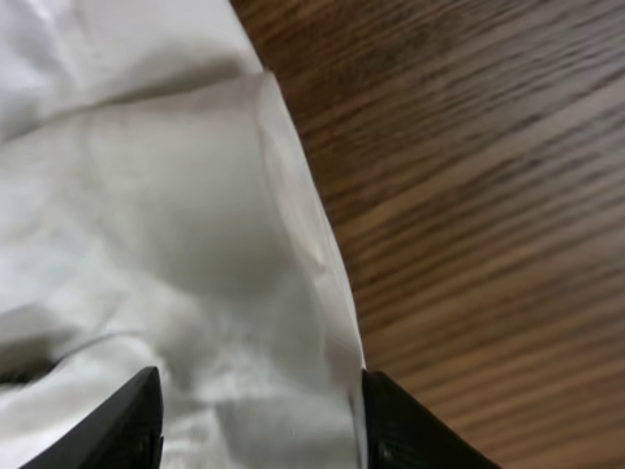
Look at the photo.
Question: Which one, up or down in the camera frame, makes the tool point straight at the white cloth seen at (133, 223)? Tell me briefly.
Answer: Move the hand up.

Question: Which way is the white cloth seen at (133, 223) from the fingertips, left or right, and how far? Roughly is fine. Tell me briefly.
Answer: Approximately 3 cm to the left.

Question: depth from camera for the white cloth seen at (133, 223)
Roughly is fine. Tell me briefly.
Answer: Maybe 8 cm.

